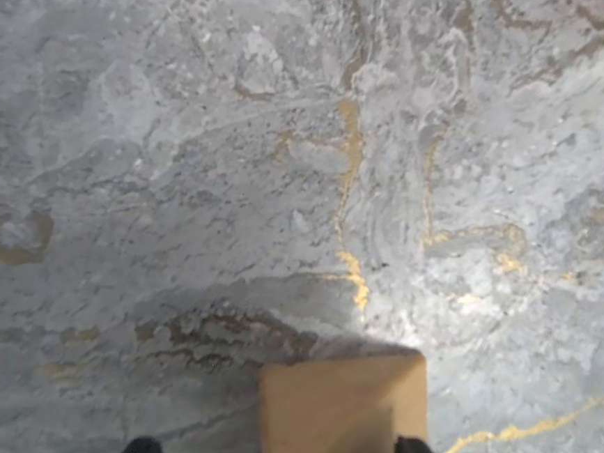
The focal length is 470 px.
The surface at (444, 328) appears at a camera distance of twelve centimetres.
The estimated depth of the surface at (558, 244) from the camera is twelve centimetres.
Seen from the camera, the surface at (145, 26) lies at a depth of ten centimetres.
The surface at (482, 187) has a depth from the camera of eleven centimetres.
